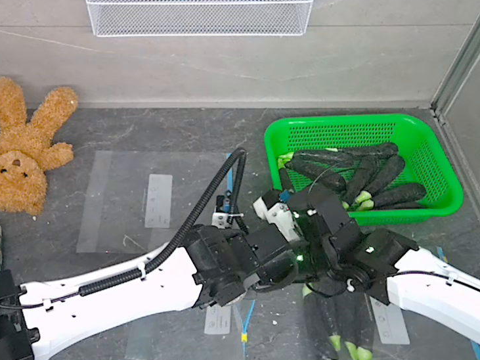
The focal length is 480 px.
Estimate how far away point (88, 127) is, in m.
1.192
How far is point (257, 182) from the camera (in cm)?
108.3
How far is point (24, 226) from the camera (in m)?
1.012
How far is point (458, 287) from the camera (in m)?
0.516
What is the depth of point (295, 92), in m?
1.242
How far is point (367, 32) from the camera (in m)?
1.100
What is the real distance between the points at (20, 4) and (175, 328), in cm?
74.6
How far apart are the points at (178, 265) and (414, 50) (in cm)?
90.8
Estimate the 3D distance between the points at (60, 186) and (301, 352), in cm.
60.6
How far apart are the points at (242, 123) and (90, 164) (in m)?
0.386
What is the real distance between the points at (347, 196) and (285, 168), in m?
0.144
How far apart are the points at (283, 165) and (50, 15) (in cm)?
61.9
